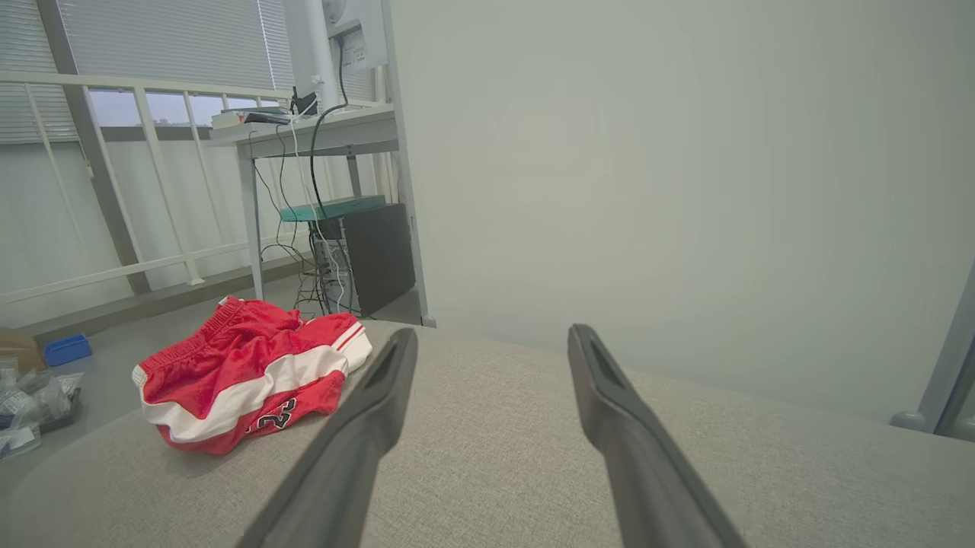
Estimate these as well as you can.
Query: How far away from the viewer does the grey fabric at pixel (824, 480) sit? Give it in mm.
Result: About 265 millimeters.
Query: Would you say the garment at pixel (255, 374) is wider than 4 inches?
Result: Yes.
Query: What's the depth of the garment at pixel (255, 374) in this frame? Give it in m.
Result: About 0.367 meters.
